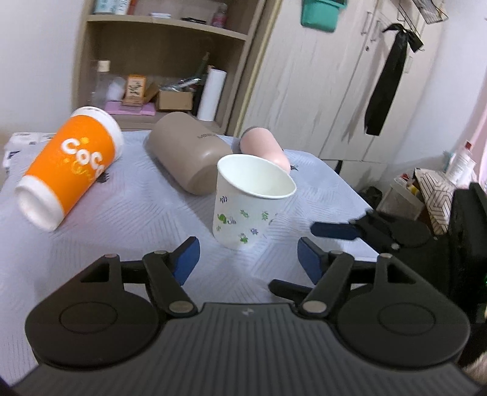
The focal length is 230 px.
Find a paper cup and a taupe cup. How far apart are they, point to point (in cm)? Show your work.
Paper cup: at (257, 205), depth ≈ 19.2 cm
Taupe cup: at (188, 150), depth ≈ 24.8 cm
Gap in the image plane ≈ 9.4 cm
Depth gap = 24.8 - 19.2 = 5.6 cm
Distance = sqrt(gap in the image plane^2 + depth gap^2) = sqrt(9.4^2 + 5.6^2) = 10.9 cm
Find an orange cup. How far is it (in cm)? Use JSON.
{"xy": [85, 146], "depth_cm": 19.1}
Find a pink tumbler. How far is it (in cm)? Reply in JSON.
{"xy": [257, 142], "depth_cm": 35.1}
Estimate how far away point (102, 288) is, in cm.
6.0
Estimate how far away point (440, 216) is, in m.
0.52
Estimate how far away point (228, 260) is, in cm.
21.5
